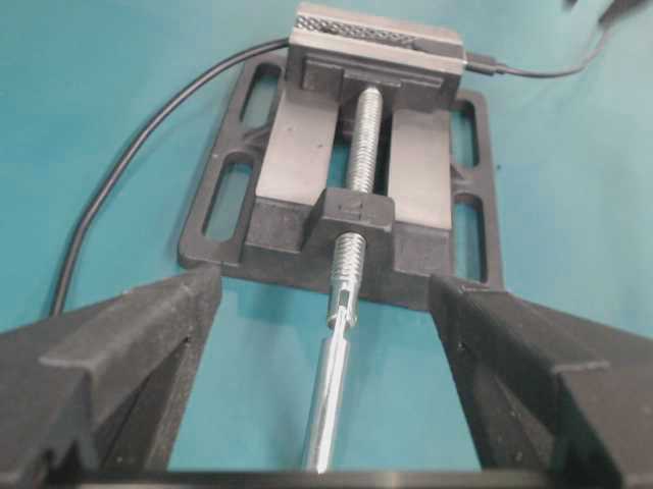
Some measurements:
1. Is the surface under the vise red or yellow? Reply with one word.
Teal
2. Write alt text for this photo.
A metal vise with a threaded screw sits on a teal surface in front of two dark gripper fingers.
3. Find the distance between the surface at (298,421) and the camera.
279 mm
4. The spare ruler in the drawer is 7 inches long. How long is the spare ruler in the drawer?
7 inches
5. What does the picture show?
Your two dark gripper fingers are in front of a grey metal vise on a teal surface, with a dark cable running off to the left and a thinner one to the right.
